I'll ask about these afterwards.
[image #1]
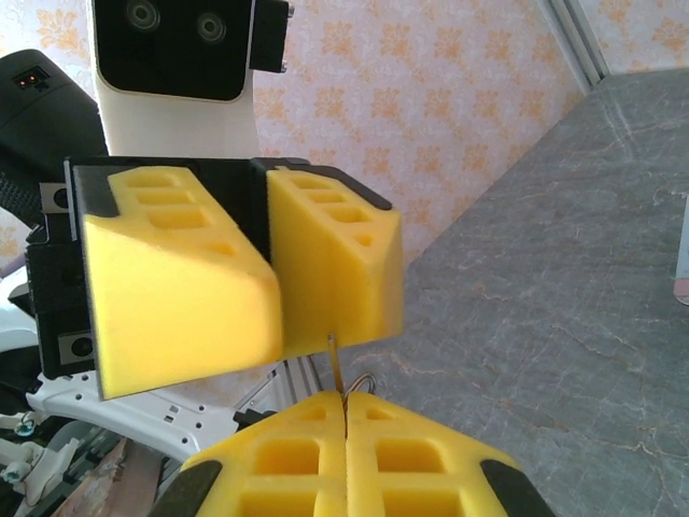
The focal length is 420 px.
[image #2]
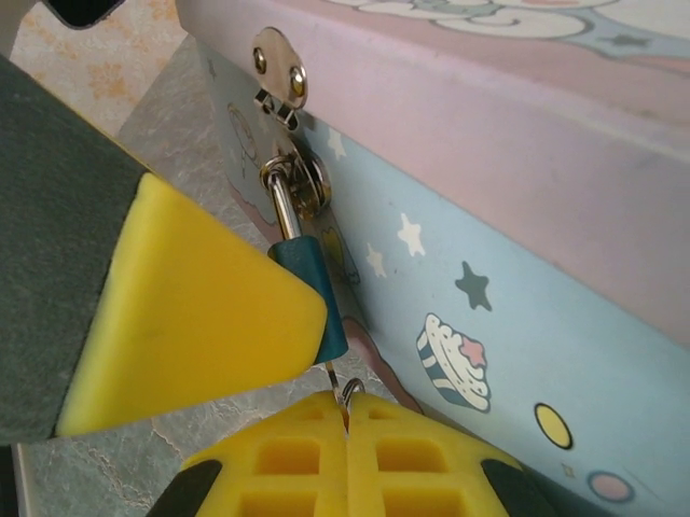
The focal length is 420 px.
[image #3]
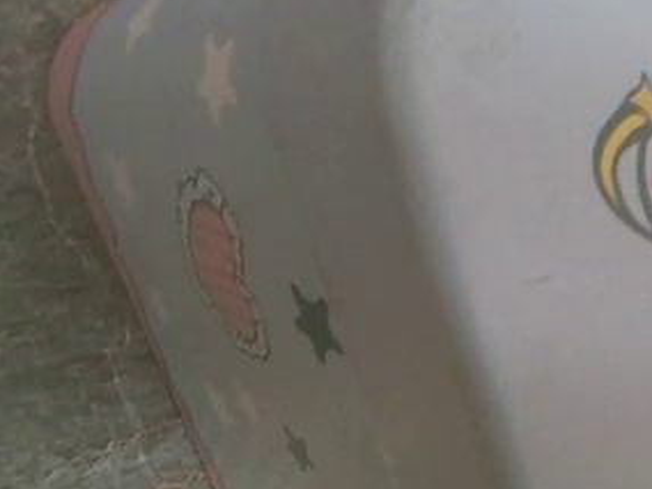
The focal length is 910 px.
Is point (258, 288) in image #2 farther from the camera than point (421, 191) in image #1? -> Nope
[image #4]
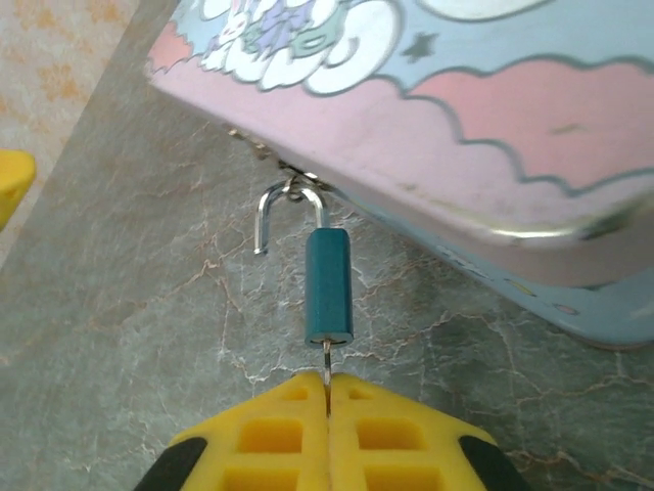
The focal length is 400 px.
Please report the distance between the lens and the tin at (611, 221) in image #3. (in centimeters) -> 5.3 cm
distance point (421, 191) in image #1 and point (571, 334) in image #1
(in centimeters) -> 39.3 cm
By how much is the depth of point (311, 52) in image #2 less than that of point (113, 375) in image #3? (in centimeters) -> 5.0 cm
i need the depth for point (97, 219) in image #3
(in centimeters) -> 11.2 cm
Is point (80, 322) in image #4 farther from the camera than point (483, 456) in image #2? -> Yep
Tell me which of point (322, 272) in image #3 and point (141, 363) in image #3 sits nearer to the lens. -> Point (322, 272) in image #3
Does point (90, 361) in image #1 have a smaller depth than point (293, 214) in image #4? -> Yep
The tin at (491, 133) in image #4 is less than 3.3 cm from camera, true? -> Nope
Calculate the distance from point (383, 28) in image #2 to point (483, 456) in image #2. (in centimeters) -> 6.3 cm
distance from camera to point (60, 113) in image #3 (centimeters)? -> 10.8 cm
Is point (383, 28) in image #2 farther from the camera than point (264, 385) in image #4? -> Nope
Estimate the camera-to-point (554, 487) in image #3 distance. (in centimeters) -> 5.3 cm
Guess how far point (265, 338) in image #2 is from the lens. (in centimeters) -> 6.7 cm
